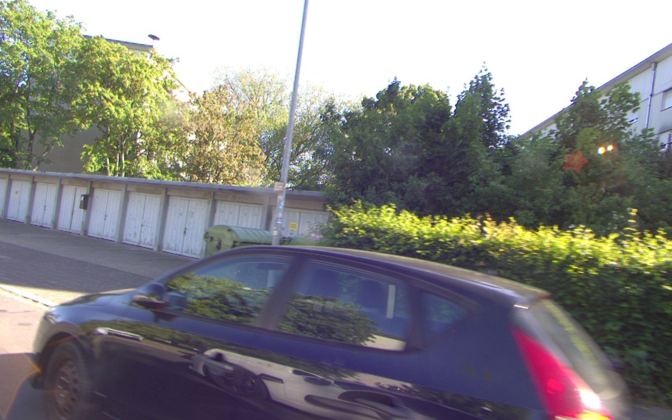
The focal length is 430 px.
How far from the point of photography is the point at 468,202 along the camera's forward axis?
38.2 ft

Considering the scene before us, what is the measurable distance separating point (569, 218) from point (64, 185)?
76.6 feet

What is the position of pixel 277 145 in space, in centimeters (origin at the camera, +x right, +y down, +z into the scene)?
(-512, -545, 3851)

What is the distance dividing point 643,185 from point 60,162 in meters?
45.6

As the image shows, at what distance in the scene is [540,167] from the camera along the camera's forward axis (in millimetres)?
10368

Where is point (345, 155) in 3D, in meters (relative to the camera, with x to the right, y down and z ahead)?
(0.28, -1.54, 12.95)

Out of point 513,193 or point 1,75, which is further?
point 1,75

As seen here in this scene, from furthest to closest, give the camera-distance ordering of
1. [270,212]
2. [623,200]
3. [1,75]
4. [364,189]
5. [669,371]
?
[1,75] > [270,212] > [364,189] > [623,200] > [669,371]

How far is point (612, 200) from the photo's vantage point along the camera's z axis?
32.0ft

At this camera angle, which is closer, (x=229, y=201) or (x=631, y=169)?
(x=631, y=169)

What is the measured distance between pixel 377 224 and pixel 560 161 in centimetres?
537

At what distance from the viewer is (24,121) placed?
36128 mm

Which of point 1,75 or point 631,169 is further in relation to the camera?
point 1,75

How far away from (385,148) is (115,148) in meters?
30.9

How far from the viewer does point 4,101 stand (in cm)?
3470

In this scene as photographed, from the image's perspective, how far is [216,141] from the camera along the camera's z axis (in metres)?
28.3

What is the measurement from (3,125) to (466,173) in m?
40.6

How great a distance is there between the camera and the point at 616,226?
9.60 m

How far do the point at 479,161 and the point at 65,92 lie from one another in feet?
110

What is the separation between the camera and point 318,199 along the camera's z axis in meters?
13.7

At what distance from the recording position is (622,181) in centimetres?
1073

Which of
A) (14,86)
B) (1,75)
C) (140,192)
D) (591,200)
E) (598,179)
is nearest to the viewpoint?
(591,200)

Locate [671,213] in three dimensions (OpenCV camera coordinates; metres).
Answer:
(7.91, 0.07, 9.74)
